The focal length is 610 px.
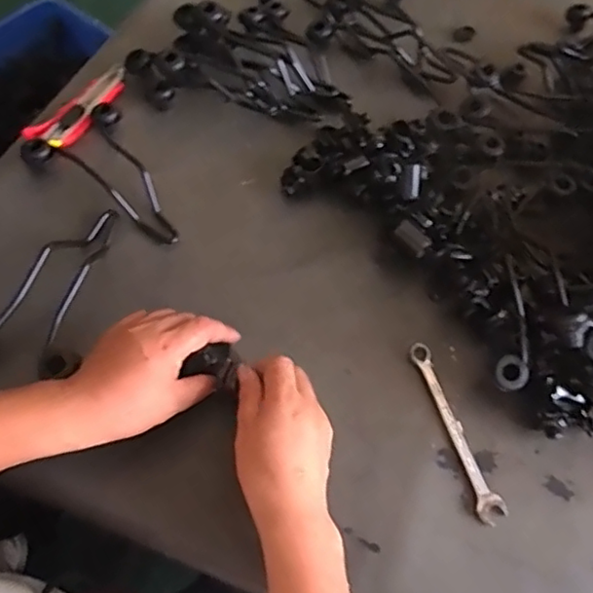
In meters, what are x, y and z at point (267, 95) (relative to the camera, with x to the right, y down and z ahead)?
(-0.035, -0.240, 0.721)

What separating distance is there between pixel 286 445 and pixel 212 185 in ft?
1.113

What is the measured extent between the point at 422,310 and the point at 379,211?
0.122 metres

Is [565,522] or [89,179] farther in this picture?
[89,179]

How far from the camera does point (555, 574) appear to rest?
1.647 ft

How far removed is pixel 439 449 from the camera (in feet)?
1.797

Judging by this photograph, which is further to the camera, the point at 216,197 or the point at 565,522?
the point at 216,197

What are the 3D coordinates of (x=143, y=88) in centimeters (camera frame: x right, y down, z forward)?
(-18.5, -25.2, 72.8)

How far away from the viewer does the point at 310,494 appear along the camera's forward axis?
1.486ft

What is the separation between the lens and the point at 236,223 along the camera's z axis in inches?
26.37

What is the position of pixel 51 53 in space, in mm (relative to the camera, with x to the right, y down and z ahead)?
(-607, -603, 1486)

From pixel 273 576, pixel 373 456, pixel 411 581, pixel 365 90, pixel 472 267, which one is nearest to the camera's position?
pixel 273 576

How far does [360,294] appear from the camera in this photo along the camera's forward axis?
63.1 centimetres

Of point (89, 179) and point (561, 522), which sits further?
point (89, 179)

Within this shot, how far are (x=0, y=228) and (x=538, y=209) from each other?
57.9cm

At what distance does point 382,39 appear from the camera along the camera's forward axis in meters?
0.774

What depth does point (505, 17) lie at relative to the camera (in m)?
0.847

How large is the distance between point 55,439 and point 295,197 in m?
0.358

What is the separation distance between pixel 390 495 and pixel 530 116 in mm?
483

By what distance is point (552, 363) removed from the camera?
22.70 inches

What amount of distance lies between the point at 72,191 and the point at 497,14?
629 millimetres

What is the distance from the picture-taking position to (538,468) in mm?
549

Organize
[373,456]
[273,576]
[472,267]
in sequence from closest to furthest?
1. [273,576]
2. [373,456]
3. [472,267]
